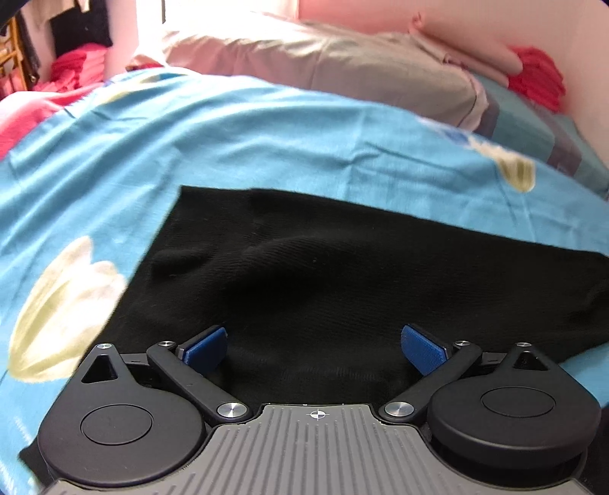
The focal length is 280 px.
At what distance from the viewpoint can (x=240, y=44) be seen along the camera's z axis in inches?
23.88

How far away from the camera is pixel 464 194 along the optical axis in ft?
0.890

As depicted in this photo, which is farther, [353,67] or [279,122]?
[353,67]

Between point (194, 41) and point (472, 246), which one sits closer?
point (472, 246)

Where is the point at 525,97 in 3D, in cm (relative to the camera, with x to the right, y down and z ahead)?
(91.1, -69.6, 82.3)

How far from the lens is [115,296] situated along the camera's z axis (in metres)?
0.162

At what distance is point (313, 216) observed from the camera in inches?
8.43

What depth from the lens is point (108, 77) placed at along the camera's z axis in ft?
3.962

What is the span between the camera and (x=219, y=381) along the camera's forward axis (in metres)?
0.137

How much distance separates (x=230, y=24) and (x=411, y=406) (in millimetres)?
1073

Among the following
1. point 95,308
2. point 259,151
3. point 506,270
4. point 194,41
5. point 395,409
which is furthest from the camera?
point 194,41

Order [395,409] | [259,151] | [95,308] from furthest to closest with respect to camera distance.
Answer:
1. [259,151]
2. [95,308]
3. [395,409]

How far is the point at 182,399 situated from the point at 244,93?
0.351m

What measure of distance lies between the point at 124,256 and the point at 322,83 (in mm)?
690

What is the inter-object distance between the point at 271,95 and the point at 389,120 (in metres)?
0.153

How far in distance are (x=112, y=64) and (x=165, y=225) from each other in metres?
1.957

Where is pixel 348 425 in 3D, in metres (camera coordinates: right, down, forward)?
(0.008, 0.039, 0.058)

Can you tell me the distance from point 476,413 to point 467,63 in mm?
1227

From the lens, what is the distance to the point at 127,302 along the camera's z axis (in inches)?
6.16

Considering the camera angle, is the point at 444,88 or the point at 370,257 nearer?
the point at 370,257

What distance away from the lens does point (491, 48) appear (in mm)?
736

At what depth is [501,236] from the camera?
0.234 m

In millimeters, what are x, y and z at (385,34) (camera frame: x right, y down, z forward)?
(274, -866, 822)
